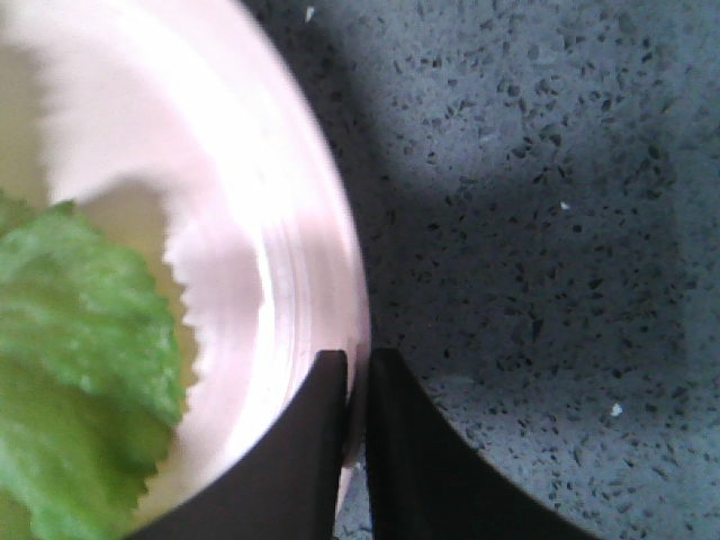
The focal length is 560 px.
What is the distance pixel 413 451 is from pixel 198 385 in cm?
8.6

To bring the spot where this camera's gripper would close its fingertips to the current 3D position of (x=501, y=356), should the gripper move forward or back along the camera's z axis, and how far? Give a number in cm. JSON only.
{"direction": "forward", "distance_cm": 2.1}

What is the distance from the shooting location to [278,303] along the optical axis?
142 millimetres

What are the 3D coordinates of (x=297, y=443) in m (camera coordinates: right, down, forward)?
(-0.009, 0.027, 0.080)

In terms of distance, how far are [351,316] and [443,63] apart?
6.1 centimetres

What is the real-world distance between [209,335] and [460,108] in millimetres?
85

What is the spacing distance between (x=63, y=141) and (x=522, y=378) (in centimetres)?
13.0

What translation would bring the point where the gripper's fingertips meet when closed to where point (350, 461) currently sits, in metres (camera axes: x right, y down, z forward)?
(-0.002, 0.018, 0.008)

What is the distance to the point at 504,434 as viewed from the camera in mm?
145

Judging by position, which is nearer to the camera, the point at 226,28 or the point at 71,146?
the point at 226,28

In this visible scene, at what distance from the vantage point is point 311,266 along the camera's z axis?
0.13m

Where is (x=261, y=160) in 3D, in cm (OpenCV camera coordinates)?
(-2.4, -2.3, 13.6)

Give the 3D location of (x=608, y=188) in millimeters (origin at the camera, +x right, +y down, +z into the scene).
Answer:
(58, -15, 131)

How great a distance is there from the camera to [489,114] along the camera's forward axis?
129mm

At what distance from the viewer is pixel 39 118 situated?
0.463ft

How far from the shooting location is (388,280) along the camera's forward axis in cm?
14.0

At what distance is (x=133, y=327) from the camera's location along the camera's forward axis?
0.14 meters

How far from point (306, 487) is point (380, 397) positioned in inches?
1.16

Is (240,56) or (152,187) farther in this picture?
(152,187)

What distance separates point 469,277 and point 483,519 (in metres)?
0.08

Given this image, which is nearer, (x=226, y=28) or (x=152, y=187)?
(x=226, y=28)

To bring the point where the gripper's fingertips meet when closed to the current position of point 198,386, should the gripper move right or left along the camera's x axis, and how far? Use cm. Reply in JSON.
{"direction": "left", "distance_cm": 4.2}

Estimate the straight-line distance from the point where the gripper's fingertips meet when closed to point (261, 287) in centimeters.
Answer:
4.0

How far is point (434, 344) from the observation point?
14.2 cm

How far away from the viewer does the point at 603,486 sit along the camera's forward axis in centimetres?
14.4
